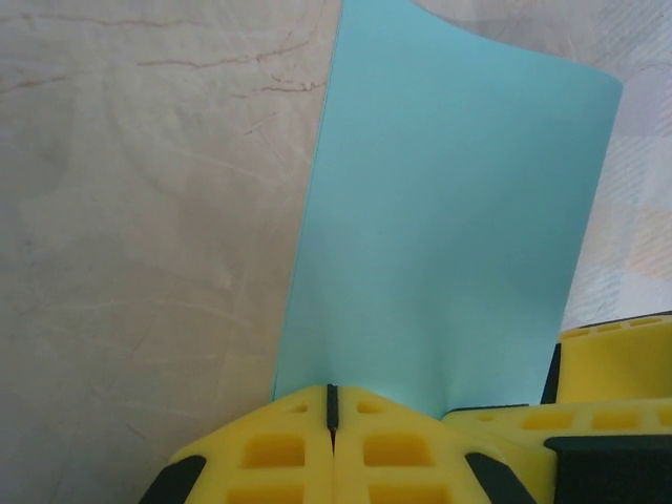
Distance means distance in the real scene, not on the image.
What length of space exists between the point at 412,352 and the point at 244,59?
7.8cm

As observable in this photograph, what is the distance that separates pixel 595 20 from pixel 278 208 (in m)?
0.145

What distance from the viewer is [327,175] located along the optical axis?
80 mm

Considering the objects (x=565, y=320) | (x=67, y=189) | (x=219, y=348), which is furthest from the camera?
(x=565, y=320)

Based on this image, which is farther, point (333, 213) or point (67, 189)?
point (333, 213)

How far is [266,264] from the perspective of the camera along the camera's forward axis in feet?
0.248

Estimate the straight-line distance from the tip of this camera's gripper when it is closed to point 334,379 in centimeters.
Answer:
0.7

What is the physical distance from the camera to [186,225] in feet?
0.210

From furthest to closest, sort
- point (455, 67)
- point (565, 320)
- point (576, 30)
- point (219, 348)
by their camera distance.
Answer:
point (565, 320), point (576, 30), point (455, 67), point (219, 348)

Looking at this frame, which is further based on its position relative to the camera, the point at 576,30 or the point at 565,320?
the point at 565,320

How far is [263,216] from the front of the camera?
0.073 metres

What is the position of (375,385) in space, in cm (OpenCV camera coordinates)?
(1.1, 3.3, 10.2)

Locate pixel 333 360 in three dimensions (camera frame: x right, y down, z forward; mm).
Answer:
(1, 24, 92)

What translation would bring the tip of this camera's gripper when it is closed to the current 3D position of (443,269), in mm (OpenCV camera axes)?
(29, -31, 15)

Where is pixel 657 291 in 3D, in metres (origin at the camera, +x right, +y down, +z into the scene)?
(0.279, 0.032, 0.347)

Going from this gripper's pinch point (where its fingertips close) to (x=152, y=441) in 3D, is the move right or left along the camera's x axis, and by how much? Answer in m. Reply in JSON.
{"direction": "left", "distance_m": 0.031}

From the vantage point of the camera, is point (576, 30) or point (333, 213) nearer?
point (333, 213)

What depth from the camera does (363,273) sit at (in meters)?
0.092

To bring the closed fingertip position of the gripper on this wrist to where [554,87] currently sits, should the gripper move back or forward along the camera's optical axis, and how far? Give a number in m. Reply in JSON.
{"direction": "forward", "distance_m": 0.024}

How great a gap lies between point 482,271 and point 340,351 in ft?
0.170

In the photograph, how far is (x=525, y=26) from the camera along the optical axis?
11.5 cm

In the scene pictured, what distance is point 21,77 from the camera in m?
0.047

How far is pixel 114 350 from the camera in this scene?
2.41 inches

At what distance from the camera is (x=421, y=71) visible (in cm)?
8.9

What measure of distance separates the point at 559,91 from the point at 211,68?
10.3cm

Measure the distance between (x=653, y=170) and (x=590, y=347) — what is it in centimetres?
16.7

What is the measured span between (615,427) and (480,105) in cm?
7.5
